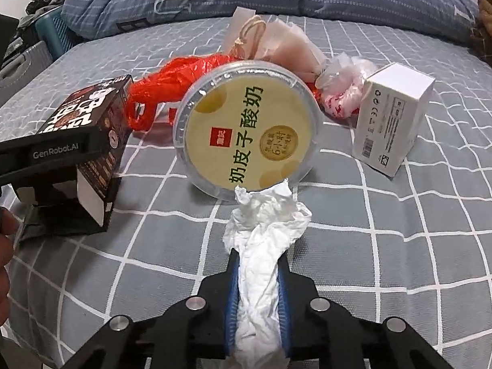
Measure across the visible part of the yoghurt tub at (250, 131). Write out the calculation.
Actual span ≈ 8.4 cm
Opposite edges: (173, 140), (322, 118)
Span in pixels = √((322 − 173)² + (140 − 118)²) = 151 px
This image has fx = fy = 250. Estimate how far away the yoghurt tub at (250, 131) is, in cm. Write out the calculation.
Depth = focal length × actual span ÷ span in pixels = 250 × 8.4 ÷ 151 = 13.9 cm
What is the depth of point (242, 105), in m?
0.123
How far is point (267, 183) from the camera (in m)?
0.157
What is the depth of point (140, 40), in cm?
54.2
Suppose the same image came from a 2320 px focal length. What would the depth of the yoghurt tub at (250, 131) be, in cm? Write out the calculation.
Depth = focal length × actual span ÷ span in pixels = 2320 × 8.4 ÷ 151 = 129.1 cm
